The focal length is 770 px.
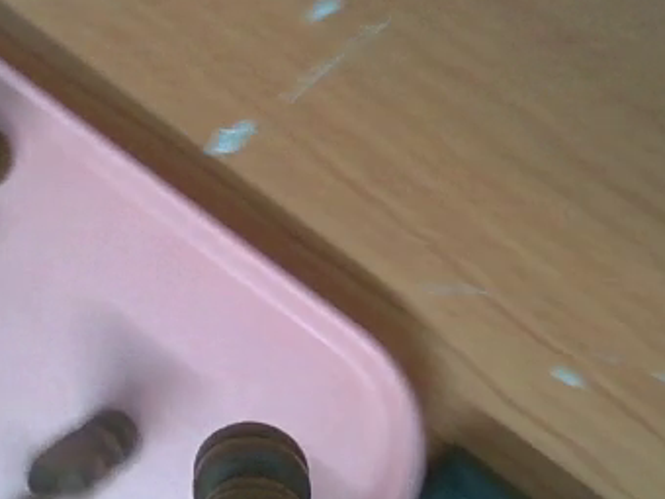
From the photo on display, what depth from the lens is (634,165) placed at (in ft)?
0.607

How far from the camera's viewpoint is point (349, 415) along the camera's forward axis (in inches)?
7.56

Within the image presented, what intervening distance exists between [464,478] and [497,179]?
0.232 feet

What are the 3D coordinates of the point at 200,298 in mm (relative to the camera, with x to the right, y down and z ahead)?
(-34, 13, 194)

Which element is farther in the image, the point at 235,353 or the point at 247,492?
the point at 235,353

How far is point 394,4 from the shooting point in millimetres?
188

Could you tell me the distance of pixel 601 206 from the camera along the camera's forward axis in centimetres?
18.6

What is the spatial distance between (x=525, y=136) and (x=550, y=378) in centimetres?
5.8

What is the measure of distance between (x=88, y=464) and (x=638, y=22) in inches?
6.31

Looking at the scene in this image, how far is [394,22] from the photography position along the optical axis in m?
0.189

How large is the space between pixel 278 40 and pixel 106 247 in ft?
0.224

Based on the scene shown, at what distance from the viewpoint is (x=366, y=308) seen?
19.3cm

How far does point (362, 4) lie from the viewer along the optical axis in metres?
0.189

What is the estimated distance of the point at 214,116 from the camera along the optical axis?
0.636ft

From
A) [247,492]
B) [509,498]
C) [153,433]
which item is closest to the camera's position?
[247,492]

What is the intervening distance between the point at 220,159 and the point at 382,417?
7.7cm

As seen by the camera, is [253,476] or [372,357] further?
[372,357]

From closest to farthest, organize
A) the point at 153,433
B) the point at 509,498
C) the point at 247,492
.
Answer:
the point at 247,492
the point at 509,498
the point at 153,433

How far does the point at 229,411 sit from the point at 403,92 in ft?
0.297

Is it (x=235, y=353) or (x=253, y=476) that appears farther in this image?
(x=235, y=353)

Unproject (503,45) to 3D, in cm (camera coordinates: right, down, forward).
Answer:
(4.0, -4.7, 18.6)

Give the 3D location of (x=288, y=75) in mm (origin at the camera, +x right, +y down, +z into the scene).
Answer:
(-11, -43, 192)

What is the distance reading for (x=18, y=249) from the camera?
7.80 inches
